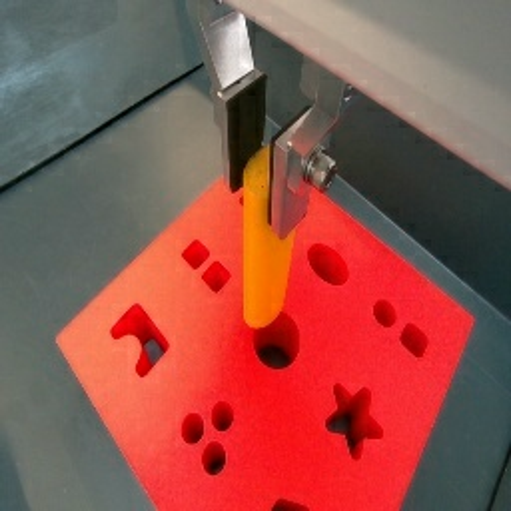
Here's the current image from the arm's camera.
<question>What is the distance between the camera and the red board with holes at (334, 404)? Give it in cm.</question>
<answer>approximately 21.3 cm</answer>
